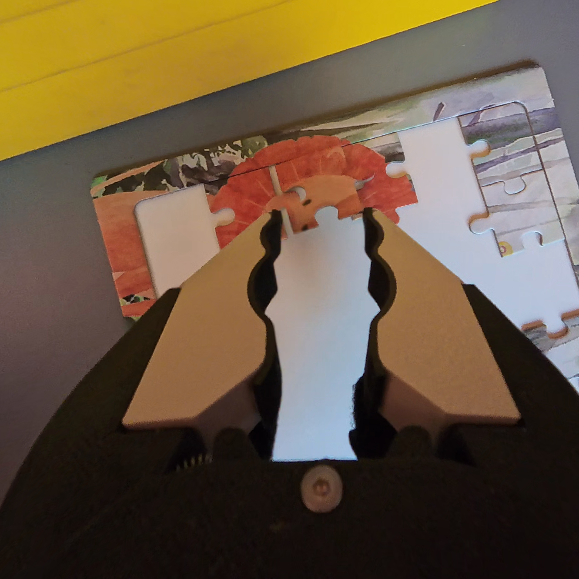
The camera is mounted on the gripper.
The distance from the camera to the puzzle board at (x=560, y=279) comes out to 150 millimeters.
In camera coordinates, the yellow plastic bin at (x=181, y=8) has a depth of 89 millimeters.
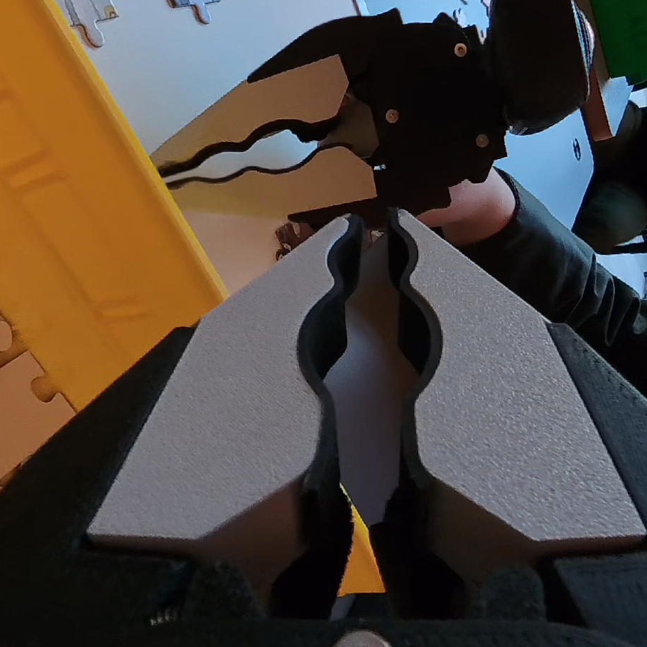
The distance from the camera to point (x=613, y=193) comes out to 1314 millimeters.
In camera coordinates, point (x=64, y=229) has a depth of 174 millimeters.
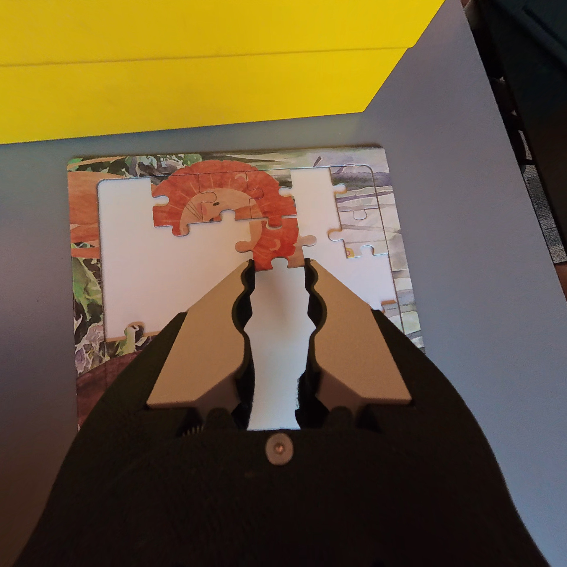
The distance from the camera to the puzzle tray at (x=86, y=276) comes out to 144 millimeters.
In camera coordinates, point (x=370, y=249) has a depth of 170 millimeters.
